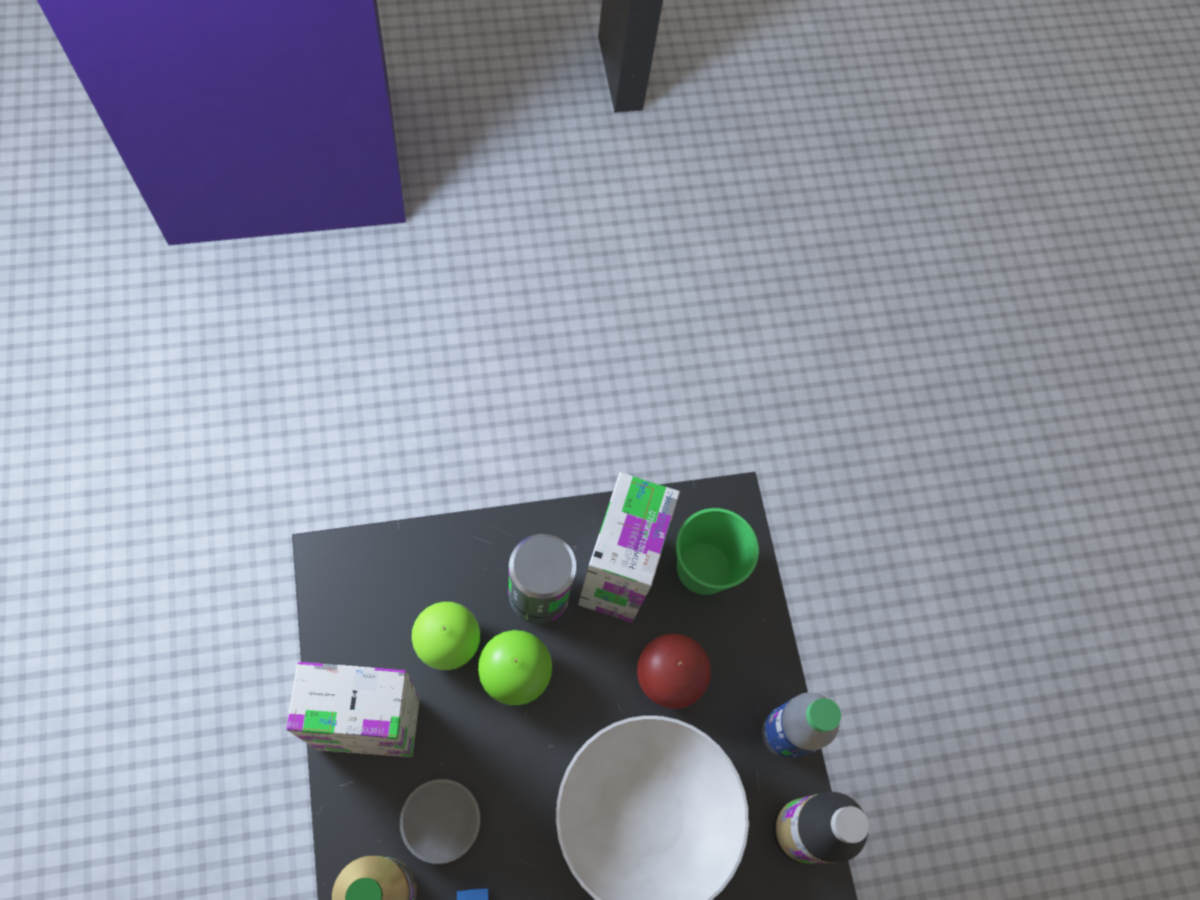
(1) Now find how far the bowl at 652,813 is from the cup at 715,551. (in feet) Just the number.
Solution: 0.9
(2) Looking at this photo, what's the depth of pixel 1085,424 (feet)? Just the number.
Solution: 6.9
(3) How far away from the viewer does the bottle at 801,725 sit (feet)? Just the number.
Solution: 3.3
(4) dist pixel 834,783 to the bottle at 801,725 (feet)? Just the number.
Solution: 2.9
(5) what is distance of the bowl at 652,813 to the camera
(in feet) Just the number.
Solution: 3.5
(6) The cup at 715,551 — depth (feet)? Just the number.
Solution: 3.9
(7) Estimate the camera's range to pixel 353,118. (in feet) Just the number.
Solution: 6.0
